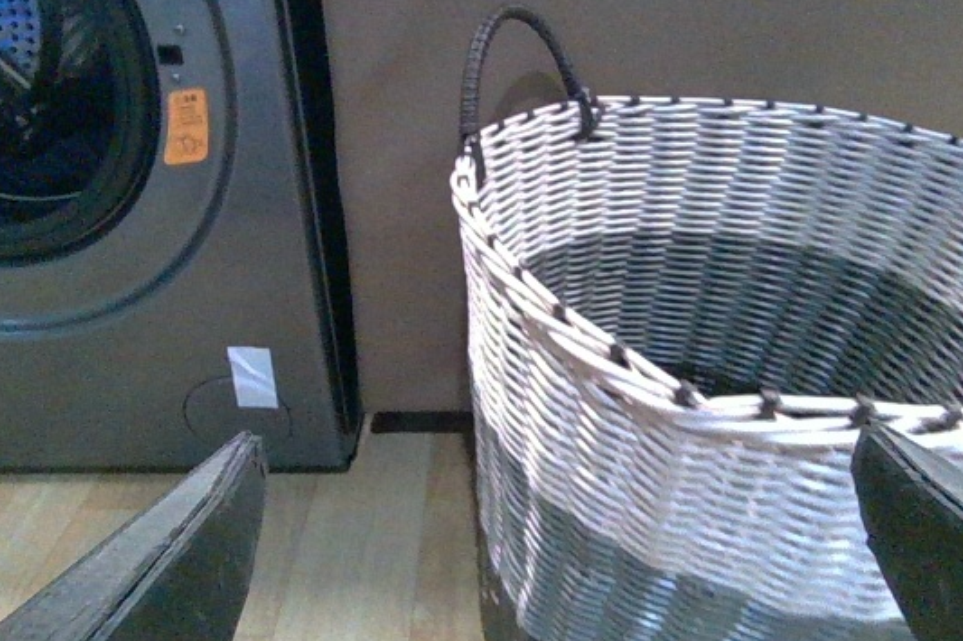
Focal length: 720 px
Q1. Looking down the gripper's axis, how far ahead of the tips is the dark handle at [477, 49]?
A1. 0.43 m

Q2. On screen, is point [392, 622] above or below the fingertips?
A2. Below

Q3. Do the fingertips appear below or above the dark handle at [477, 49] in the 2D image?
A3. Below

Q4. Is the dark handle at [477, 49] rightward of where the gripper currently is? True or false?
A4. False

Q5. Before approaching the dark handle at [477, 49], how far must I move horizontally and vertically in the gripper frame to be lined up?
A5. Left by 0.01 m, down by 0.04 m

